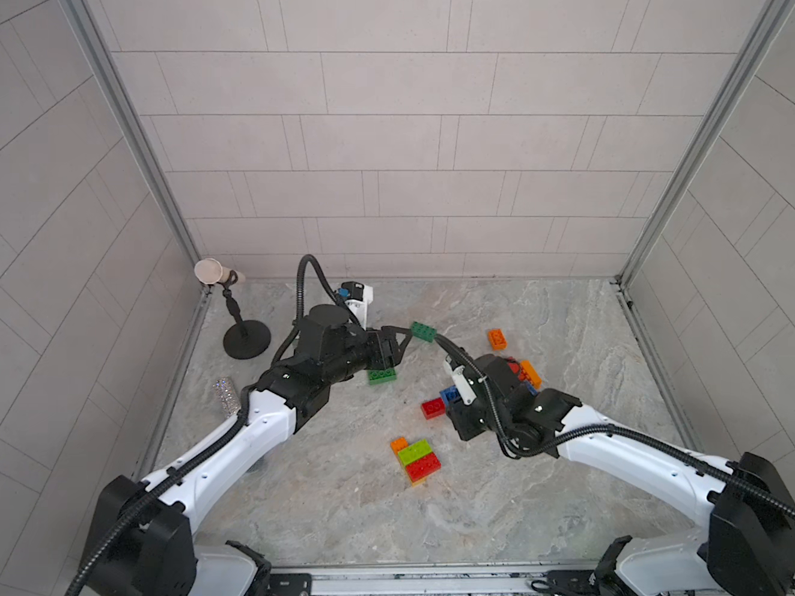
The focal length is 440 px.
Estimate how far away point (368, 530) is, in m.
0.809
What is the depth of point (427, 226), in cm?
112.8
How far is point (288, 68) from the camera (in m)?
0.835
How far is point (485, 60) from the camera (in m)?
0.825
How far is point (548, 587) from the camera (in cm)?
74.1
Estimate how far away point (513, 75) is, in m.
0.848
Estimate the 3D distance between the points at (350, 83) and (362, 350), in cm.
53.5
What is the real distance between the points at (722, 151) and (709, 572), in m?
0.796
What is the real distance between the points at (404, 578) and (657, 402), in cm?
65.2
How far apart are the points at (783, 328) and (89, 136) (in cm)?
129.7
